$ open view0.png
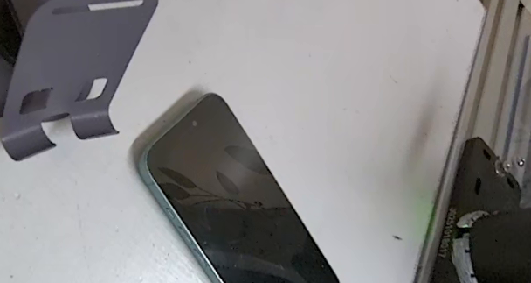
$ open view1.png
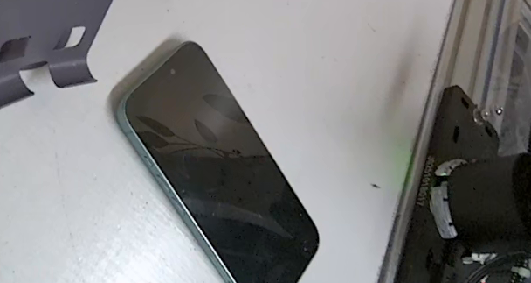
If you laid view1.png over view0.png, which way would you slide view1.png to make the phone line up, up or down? Down
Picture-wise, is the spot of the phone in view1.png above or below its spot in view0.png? Above
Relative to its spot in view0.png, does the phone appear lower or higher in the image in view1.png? Higher
